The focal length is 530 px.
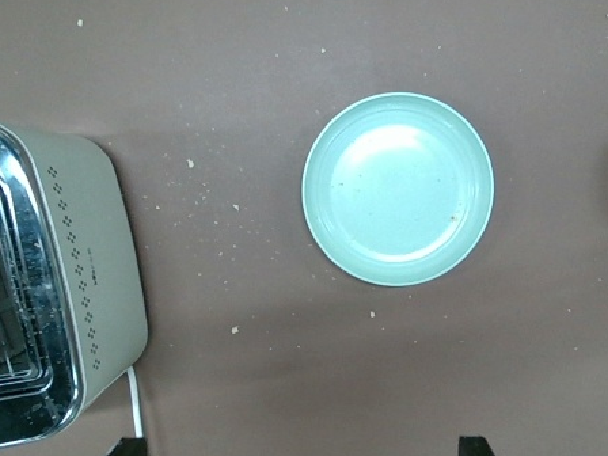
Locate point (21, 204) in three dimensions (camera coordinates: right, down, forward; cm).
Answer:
(-20.3, -1.7, 39.1)

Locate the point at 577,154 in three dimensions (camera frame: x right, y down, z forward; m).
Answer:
(0.299, -0.081, 0.557)

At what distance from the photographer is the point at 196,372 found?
58.9cm

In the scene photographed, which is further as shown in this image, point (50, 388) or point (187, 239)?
point (187, 239)

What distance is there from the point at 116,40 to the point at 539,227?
49.2cm

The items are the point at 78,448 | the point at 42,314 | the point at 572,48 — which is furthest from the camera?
the point at 78,448

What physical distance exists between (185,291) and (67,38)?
28.8 cm

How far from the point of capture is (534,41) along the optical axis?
549 mm

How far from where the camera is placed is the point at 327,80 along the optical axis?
0.558m

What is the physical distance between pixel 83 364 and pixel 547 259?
0.474 metres

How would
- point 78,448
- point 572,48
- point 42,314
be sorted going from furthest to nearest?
point 78,448
point 572,48
point 42,314

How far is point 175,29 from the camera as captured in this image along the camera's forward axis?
0.558 meters

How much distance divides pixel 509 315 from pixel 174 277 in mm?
375

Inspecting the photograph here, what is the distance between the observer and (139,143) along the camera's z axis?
56.9 cm

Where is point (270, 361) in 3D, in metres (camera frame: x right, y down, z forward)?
(-0.037, 0.150, 0.586)

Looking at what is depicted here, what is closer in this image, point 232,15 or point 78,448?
point 232,15

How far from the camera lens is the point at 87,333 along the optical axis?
427mm

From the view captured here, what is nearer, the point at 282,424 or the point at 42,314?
the point at 42,314

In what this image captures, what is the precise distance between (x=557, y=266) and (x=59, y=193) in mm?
501

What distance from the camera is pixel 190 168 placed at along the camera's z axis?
57.0 cm

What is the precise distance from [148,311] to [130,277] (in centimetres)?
5.9

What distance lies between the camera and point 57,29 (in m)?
0.561

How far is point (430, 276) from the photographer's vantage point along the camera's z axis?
1.817 ft
